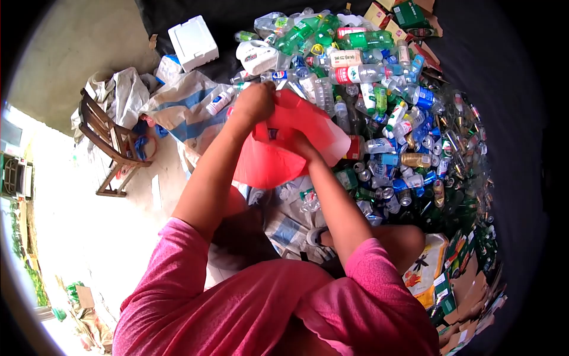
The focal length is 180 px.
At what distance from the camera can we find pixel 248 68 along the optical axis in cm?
86.6

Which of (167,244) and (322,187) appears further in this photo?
(322,187)

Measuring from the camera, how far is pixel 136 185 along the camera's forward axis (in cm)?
91.0

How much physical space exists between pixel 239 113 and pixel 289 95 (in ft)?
0.464

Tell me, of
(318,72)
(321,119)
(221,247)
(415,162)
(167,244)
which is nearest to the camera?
(167,244)

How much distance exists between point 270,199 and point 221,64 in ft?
2.801

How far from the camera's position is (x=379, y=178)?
0.782 meters

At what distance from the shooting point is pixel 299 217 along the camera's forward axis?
872mm

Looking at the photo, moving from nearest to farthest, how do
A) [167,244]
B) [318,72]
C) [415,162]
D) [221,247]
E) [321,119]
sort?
[167,244] < [221,247] < [321,119] < [415,162] < [318,72]

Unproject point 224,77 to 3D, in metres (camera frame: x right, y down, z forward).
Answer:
(-0.326, -0.577, 0.990)

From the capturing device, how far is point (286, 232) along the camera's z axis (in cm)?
85.2

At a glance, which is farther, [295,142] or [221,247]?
[295,142]

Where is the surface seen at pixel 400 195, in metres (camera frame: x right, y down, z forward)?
(0.597, 0.118, 0.729)

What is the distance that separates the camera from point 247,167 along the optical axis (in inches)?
26.24

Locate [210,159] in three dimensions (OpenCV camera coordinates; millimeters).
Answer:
(-120, -19, 312)

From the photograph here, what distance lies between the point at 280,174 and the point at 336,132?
255 mm

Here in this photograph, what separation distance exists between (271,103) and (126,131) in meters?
1.033

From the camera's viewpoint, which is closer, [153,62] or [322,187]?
[322,187]

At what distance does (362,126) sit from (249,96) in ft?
2.319

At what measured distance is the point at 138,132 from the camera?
3.046 ft

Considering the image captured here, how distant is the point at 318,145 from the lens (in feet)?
2.141

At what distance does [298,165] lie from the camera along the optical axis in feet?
1.414

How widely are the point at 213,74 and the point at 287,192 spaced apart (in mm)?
845
